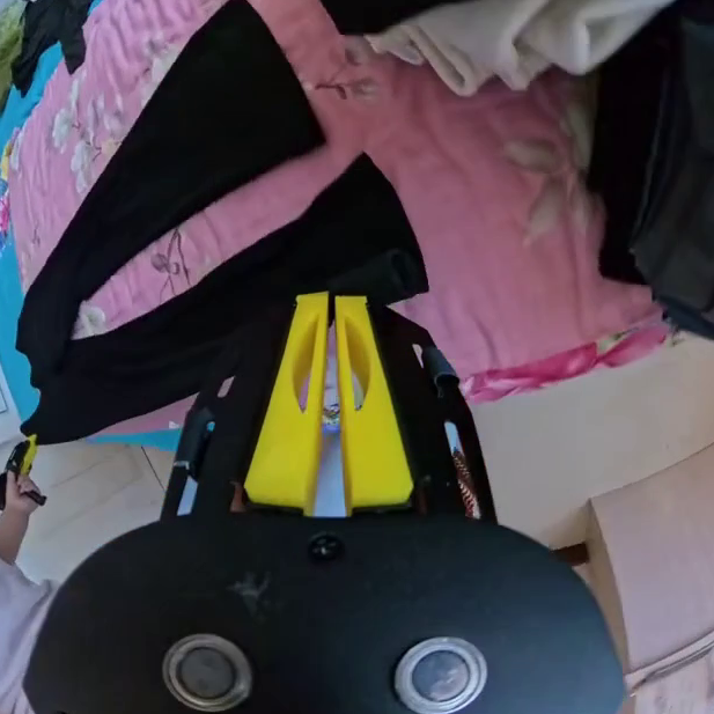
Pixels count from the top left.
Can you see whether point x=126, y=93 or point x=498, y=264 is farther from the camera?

point x=126, y=93

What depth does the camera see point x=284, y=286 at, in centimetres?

36.6 centimeters

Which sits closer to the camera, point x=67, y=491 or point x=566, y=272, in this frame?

point x=566, y=272

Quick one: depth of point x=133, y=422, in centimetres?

61.9 centimeters

